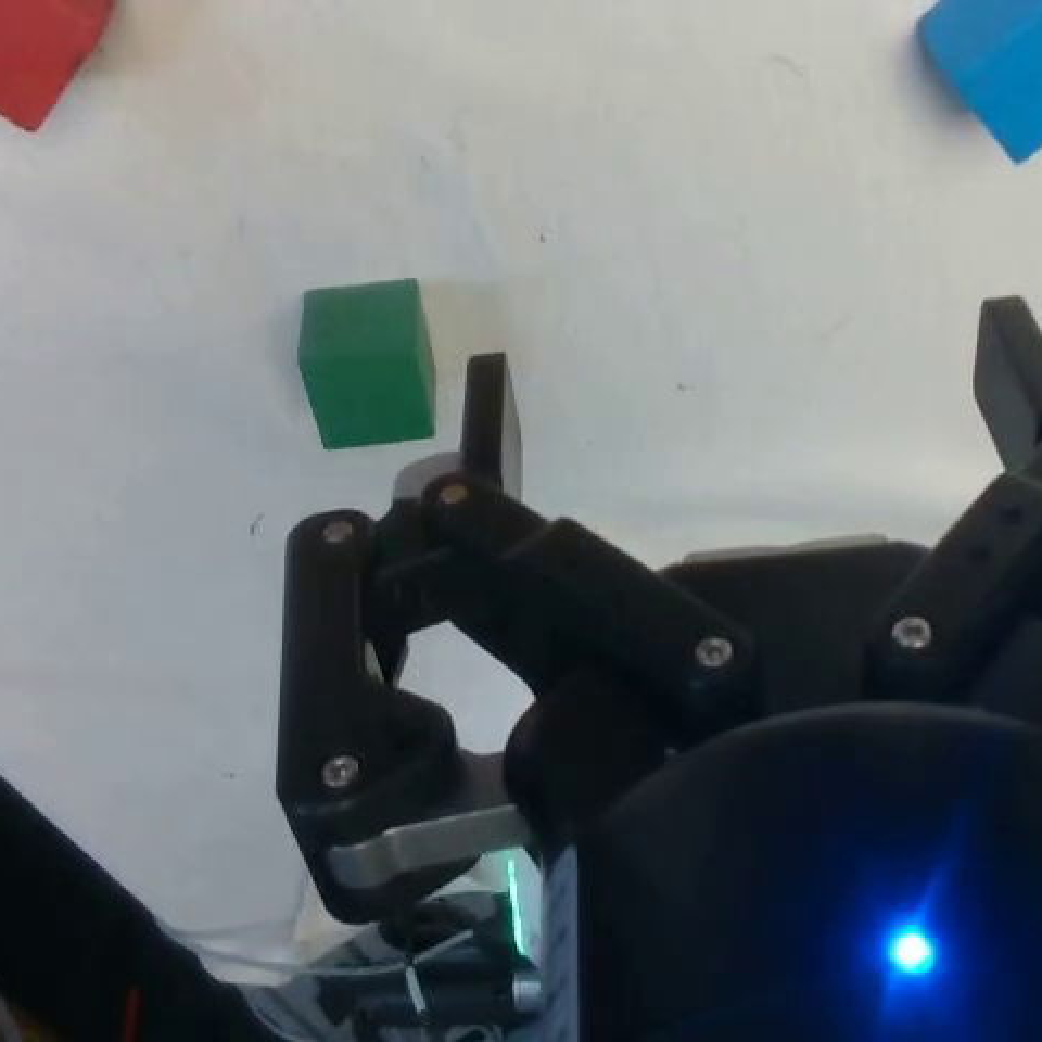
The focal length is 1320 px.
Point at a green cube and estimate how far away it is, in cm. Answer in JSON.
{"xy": [363, 341], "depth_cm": 54.1}
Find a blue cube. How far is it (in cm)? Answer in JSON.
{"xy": [1034, 66], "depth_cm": 47.1}
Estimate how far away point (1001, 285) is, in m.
0.596
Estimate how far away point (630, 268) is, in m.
0.575
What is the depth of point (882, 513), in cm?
69.0
